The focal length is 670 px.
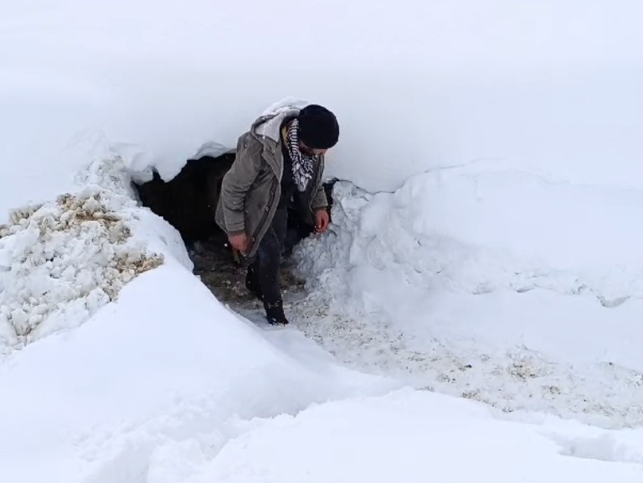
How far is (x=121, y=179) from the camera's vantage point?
471cm

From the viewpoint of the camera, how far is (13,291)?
12.5 feet

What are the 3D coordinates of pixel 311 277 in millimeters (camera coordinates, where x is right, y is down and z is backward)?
(-84, 284, -5362)

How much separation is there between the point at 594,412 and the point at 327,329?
1775mm

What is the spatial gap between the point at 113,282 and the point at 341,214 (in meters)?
1.91

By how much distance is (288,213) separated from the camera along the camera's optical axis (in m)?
5.00

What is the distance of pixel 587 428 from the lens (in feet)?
10.5

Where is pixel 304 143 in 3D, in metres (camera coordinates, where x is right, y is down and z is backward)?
(-0.10, -0.56, -3.88)

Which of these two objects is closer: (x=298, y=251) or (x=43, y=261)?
(x=43, y=261)

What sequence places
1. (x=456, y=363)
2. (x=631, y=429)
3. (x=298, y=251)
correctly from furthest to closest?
1. (x=298, y=251)
2. (x=456, y=363)
3. (x=631, y=429)

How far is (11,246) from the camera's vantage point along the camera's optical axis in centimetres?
396

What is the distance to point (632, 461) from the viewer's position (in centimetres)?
283

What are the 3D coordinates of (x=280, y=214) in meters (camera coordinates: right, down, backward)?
(-0.27, -0.18, -4.50)

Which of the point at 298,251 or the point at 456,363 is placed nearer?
the point at 456,363

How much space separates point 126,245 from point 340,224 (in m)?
1.71

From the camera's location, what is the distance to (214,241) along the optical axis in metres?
6.13

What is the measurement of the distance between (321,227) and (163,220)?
43.9 inches

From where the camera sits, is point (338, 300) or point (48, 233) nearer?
point (48, 233)

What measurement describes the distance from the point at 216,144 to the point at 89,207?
3.60 feet

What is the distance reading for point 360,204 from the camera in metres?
5.01

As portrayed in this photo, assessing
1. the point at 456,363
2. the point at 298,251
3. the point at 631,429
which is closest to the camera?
the point at 631,429

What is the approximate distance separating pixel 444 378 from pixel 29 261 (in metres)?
2.62

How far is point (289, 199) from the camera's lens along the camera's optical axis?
14.5ft
